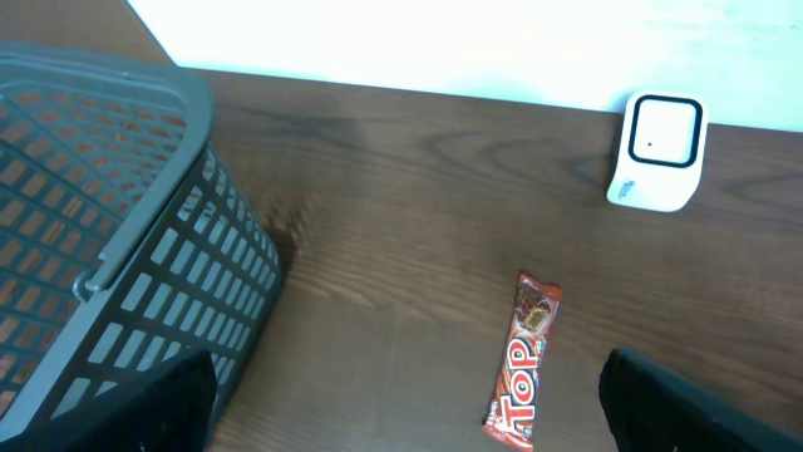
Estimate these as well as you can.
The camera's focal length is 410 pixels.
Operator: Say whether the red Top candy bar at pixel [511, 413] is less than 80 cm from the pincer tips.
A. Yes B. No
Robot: A
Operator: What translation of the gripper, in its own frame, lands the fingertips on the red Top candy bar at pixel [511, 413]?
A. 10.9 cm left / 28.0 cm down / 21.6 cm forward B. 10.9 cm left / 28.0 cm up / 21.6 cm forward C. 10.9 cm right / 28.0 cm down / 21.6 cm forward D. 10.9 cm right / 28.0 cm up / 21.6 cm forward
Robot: C
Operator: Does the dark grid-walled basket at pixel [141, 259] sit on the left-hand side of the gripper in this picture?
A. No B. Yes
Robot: B
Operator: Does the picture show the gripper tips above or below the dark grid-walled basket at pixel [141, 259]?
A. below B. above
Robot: A
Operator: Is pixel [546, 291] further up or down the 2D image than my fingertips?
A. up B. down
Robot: A
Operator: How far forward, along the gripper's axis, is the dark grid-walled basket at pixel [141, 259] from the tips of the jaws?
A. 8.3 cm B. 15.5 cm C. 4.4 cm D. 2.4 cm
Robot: B
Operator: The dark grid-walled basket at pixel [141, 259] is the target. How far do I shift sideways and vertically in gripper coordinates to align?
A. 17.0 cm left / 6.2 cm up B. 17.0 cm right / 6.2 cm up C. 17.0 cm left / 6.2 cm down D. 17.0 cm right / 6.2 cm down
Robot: C
